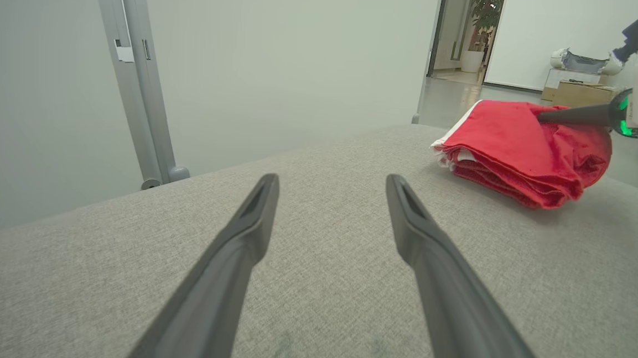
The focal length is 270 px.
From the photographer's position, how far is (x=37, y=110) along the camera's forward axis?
414mm

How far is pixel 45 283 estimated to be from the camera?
16.6 cm

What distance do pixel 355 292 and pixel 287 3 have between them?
67.6cm

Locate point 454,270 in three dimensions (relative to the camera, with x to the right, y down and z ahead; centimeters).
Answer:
(3.6, 2.5, 7.2)

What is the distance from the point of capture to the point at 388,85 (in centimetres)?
98.8

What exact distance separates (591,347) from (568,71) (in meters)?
3.436

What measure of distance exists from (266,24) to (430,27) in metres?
0.706

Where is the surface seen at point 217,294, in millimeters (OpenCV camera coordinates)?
(-23, 26, 62)

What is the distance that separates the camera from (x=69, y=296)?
157 mm

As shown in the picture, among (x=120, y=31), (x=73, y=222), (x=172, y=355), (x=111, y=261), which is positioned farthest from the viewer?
(x=120, y=31)

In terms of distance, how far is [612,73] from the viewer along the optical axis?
2.196 m

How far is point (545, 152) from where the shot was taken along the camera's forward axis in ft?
0.898

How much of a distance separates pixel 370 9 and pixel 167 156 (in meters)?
0.707

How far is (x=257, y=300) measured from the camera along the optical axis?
0.161 metres

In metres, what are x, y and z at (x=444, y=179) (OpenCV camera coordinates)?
(0.148, 0.000, 0.316)

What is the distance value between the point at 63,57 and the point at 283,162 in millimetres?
406

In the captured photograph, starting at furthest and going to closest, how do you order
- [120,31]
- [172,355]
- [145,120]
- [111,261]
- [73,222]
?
1. [145,120]
2. [120,31]
3. [73,222]
4. [111,261]
5. [172,355]

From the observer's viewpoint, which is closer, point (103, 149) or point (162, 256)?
point (162, 256)

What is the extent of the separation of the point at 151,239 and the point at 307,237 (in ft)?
0.388

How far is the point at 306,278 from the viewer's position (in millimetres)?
177

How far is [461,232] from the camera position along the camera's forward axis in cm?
22.7

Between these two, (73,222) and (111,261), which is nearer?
(111,261)

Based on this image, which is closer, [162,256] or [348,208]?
[162,256]
